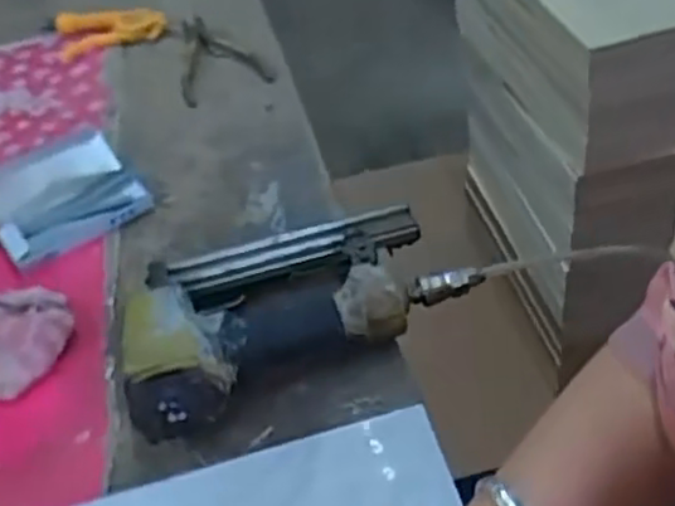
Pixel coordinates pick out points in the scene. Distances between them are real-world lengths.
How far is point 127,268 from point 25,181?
145mm

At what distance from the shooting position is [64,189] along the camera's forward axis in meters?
0.791

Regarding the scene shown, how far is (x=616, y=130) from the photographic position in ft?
2.112

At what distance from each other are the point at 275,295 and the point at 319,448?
13.7 cm

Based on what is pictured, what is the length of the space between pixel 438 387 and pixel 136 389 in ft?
1.911

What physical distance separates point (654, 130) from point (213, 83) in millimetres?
464

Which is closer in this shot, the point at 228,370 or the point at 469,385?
the point at 228,370

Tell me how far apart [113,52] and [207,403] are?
1.892 ft

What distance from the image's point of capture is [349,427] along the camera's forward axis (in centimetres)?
54.9

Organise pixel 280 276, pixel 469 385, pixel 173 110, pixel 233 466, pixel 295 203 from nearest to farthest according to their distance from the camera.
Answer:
pixel 233 466 → pixel 280 276 → pixel 295 203 → pixel 173 110 → pixel 469 385

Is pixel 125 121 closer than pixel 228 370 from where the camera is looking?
No

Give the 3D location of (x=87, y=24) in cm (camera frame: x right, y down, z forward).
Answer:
(-29.7, -27.2, 102.7)

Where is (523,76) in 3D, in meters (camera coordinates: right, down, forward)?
(0.162, -0.154, 0.733)

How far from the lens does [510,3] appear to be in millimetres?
733

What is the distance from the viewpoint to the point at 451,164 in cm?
117.6

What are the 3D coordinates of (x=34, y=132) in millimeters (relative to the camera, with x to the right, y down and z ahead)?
(-319, -127, 913)

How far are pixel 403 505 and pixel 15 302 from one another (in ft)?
1.144

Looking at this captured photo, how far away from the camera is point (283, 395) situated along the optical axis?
1.940 feet

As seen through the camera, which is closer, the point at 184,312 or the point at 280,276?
the point at 184,312

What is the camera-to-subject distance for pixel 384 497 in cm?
51.1

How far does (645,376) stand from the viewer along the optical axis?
376mm

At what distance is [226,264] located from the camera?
663 mm

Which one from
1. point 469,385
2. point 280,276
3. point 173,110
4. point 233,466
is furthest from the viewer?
point 469,385
